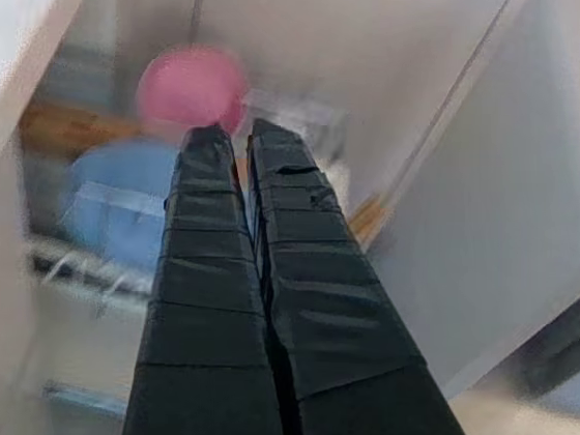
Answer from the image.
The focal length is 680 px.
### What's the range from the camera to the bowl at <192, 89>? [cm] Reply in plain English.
The camera sees the bowl at <192, 89> at a depth of 71.0 centimetres.

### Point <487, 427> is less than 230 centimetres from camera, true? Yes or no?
yes

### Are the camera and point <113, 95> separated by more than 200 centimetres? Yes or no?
no

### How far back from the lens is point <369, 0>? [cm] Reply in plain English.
From where the picture was taken, point <369, 0> is about 73.4 centimetres away.

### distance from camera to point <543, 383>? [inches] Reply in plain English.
In this image, the depth of point <543, 383> is roughly 49.3 inches.

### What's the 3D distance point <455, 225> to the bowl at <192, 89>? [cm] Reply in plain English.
The real-world distance between point <455, 225> and the bowl at <192, 89> is approximately 30.9 centimetres.

